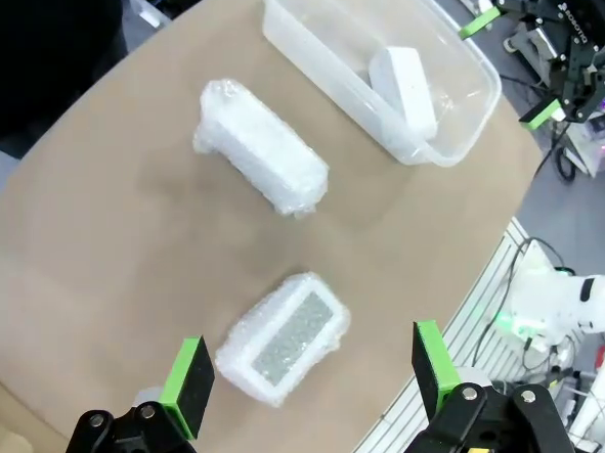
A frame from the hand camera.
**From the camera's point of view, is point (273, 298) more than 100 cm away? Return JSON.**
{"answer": false}

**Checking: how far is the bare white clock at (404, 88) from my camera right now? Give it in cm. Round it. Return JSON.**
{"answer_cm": 45}

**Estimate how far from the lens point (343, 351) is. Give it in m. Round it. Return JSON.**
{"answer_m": 0.48}

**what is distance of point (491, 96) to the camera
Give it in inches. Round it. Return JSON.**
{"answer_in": 19}

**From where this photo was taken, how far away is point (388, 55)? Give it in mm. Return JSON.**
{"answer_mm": 455}

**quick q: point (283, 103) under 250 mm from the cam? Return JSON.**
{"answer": false}

